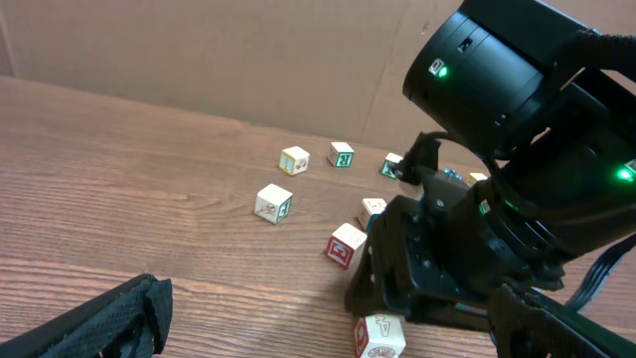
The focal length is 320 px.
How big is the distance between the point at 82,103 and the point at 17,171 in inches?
8.10

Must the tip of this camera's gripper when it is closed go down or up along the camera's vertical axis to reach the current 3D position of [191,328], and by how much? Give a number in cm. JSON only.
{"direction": "down", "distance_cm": 8.0}

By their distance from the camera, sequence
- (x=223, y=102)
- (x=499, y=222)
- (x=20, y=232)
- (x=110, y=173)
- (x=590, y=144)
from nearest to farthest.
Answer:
1. (x=590, y=144)
2. (x=499, y=222)
3. (x=20, y=232)
4. (x=110, y=173)
5. (x=223, y=102)

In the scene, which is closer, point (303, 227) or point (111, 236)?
point (111, 236)

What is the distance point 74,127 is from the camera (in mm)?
446

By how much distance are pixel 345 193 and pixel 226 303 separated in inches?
9.51

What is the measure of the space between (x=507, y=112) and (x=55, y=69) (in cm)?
71.5

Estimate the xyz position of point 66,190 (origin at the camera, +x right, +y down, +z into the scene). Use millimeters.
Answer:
(-270, 11, 341)

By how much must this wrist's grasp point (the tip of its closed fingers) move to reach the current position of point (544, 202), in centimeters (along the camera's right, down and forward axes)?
(10.3, -2.4, 5.0)

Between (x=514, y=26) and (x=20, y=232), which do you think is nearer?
(x=514, y=26)

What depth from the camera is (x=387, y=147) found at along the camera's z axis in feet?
2.130

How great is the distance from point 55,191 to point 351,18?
1.537 ft

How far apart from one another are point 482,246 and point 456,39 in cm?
10.5

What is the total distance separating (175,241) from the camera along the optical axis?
0.316 metres

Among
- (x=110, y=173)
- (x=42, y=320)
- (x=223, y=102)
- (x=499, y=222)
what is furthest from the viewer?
(x=223, y=102)

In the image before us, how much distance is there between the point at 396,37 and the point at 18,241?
55.2 centimetres

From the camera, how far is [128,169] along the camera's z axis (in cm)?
39.6

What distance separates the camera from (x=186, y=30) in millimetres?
534

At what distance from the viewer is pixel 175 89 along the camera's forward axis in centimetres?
58.7

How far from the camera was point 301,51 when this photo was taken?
0.550 metres

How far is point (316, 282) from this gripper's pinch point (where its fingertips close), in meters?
0.228

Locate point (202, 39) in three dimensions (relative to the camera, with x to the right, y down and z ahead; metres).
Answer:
(-0.197, -0.238, 0.541)

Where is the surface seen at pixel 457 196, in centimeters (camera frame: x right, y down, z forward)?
(10.0, 1.2, 23.2)

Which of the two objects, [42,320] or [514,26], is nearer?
[514,26]

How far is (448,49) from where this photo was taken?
0.152 meters

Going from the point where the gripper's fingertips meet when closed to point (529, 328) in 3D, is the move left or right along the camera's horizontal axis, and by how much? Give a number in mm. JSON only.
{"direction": "right", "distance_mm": 52}

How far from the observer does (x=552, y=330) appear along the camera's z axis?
0.070 metres
